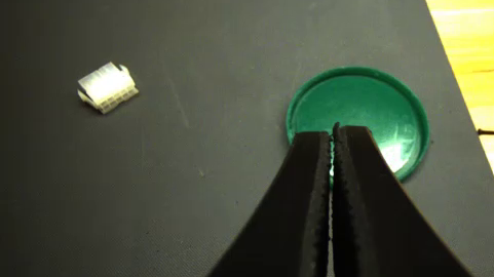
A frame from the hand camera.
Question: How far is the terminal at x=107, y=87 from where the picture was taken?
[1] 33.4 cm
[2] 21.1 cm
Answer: 1

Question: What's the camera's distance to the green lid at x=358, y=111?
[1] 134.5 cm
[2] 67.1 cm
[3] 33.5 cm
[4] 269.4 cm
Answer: 3

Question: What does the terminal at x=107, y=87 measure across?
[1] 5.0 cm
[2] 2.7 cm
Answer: 2

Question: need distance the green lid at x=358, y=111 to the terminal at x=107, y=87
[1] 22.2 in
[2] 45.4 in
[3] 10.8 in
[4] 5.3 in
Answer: 4

